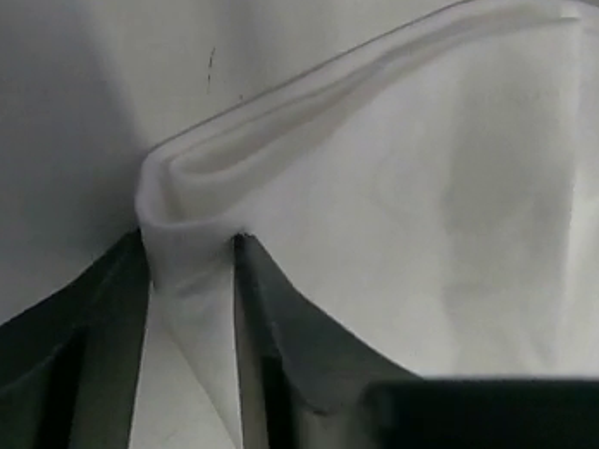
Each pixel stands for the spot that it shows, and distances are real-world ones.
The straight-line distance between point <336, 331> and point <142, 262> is 0.058 meters.
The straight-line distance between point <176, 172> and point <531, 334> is 0.138 meters.
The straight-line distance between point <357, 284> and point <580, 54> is 0.079 meters.
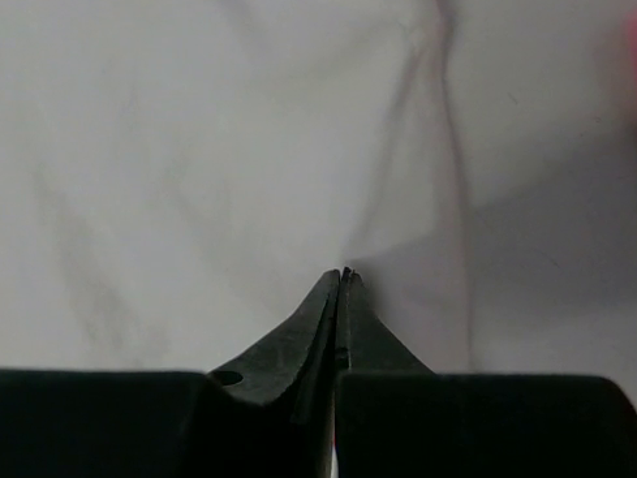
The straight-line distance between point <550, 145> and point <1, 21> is 0.178 meters.
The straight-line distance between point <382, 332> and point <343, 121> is 0.077 meters.
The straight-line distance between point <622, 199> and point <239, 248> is 0.119 meters.
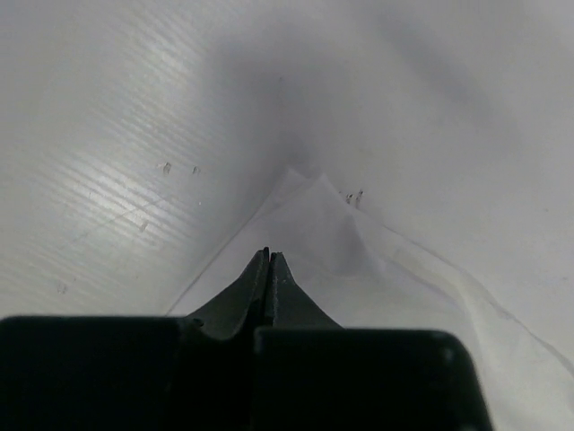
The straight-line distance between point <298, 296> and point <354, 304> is 0.114 meters.
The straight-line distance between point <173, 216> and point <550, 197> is 0.204 meters.
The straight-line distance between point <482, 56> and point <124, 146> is 0.168 meters.
